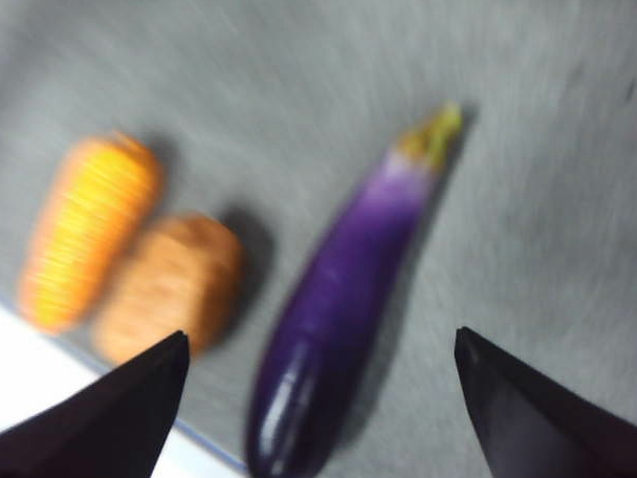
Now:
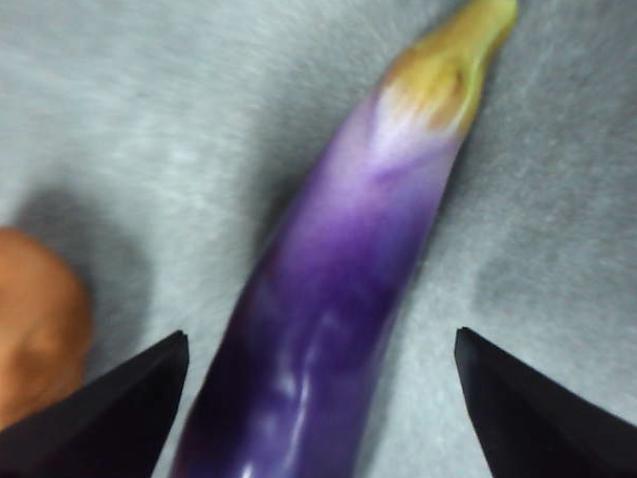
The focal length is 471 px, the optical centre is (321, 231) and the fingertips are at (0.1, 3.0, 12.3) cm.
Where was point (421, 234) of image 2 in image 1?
[413, 223]
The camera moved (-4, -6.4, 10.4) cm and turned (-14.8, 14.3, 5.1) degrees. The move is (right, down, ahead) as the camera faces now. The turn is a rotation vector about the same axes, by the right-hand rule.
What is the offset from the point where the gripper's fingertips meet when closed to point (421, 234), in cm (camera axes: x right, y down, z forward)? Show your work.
Same point in image 1: (413, 223)
Lens distortion: small
With the camera's turn undone = (413, 223) rotated by (14.8, -14.3, -5.1) degrees = (288, 96)
Parallax in y = 96 - 234 = -138 px
Pixels from centre = 96 - 231 = -135 px
Depth = (focal length * move down - pixels from centre * move ahead) / parallax = (471 * (-6.4) - (-135) * 10.4) / (-138) = (-3014.4 - (-1404)) / (-138) = -1610.4 / (-138) = 11.7 cm
Right of the camera = (x - centre x) * depth / focal length = (421 - 321) * 11.7 / 471 = 2.5 cm
Down from the camera = (y - centre y) * depth / focal length = (234 - 231) * 11.7 / 471 = 0.1 cm
Offset = (right, down, depth) - fingertips = (2.5, 0.1, 11.7) - (0.1, 3.0, 12.3) = (2.4, -2.9, -0.6) cm
If I closed now, would that point be between the fingertips? no
